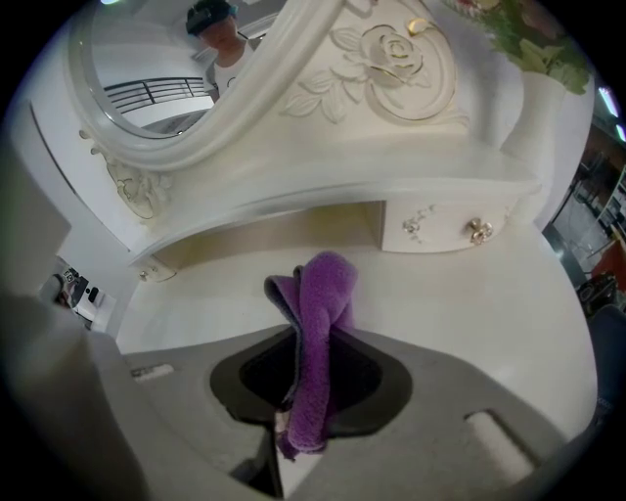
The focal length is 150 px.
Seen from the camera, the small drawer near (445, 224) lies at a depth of 10.2 cm.
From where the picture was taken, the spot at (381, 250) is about 15.6 cm away.
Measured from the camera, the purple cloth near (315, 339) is 8.6 cm away.
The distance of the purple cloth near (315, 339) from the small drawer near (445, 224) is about 13.9 cm.
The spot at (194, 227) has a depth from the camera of 13.2 cm.
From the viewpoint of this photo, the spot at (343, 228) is 19.3 cm away.
